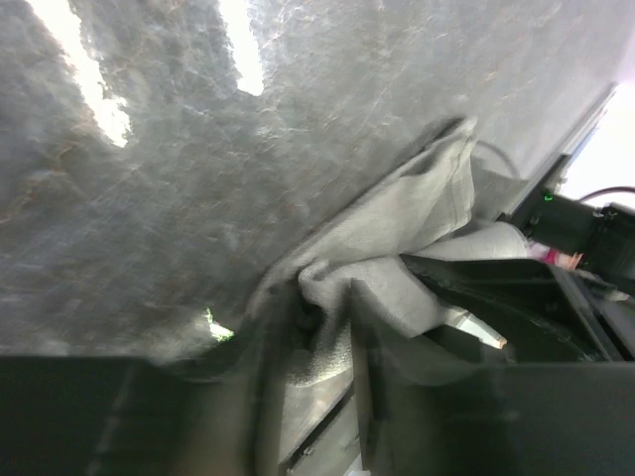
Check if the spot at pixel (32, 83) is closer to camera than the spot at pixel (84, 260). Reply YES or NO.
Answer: YES
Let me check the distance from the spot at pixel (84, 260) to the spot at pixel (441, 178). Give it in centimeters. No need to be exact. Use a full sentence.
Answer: distance from the spot at pixel (84, 260) to the spot at pixel (441, 178) is roughly 17 cm
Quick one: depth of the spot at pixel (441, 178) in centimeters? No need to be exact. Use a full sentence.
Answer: Measured from the camera, the spot at pixel (441, 178) is 21 cm away.
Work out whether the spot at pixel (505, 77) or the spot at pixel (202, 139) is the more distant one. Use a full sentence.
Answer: Depth comparison of the spot at pixel (505, 77) and the spot at pixel (202, 139): the farther is the spot at pixel (505, 77).
